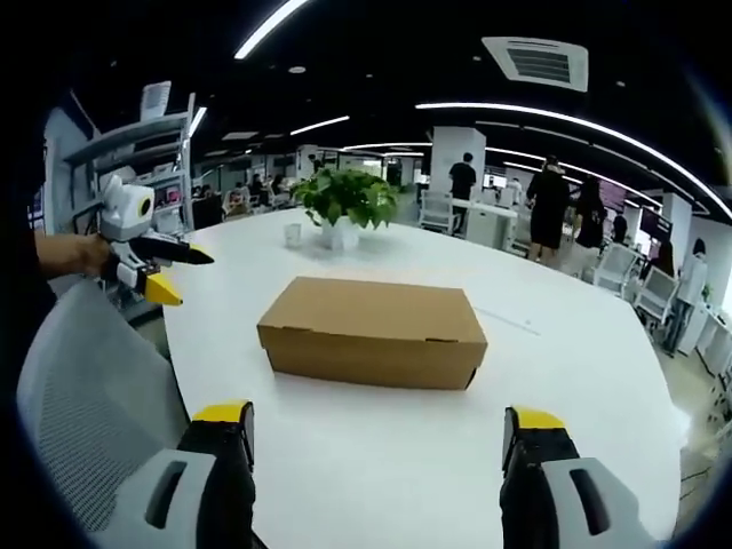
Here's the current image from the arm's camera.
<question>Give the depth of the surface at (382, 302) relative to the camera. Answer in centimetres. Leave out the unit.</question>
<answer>35.1</answer>
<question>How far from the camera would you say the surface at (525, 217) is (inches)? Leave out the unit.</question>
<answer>99.2</answer>
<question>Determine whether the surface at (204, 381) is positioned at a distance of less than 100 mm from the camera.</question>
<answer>no</answer>
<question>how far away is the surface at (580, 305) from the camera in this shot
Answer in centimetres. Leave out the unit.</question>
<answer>56.1</answer>
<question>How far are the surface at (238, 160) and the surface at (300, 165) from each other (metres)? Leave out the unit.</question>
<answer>1.752</answer>
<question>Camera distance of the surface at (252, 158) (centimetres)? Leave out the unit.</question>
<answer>510.9</answer>
